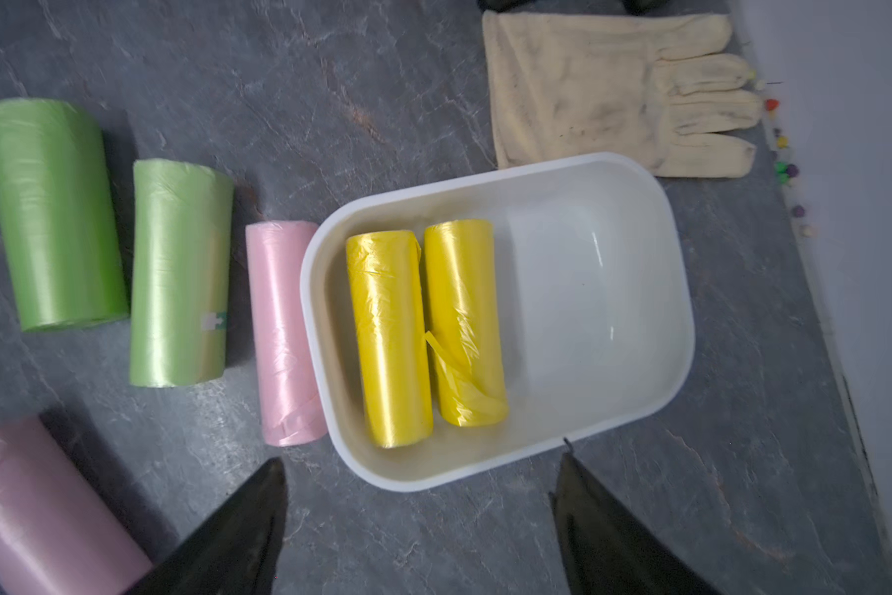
jaw tip to the green roll at 41,137 distance ... 27.6 centimeters
remaining stroke from fingertips to the white plastic storage box at 596,321 ... 17.5 centimeters
the pink trash-bag roll at 292,414 fingertip range ... 12.9 centimeters
lateral correction for the white plastic storage box at 596,321 ... Right
